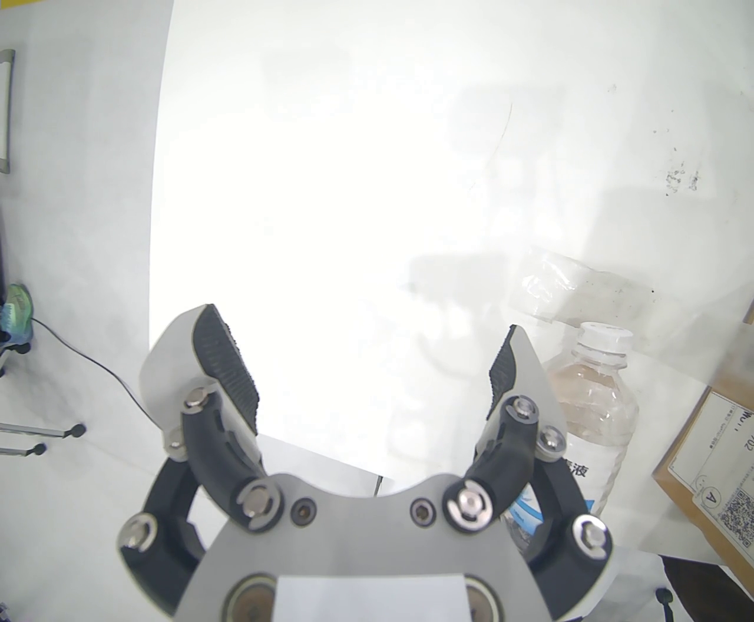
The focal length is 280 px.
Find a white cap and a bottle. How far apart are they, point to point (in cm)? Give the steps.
White cap: pixel (614, 340), depth ≈ 16.2 cm
Bottle: pixel (601, 409), depth ≈ 16.4 cm
Offset in the image plane ≈ 4.3 cm
Depth offset = 16.4 − 16.2 = 0.2 cm
Total distance = √(offset in the image plane² + depth offset²) = √(4.3² + 0.2²) = 4.3 cm
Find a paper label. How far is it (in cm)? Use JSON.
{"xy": [590, 460], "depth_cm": 16.2}
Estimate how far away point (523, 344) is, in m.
0.113
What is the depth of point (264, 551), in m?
0.050
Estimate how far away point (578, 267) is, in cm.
19.7
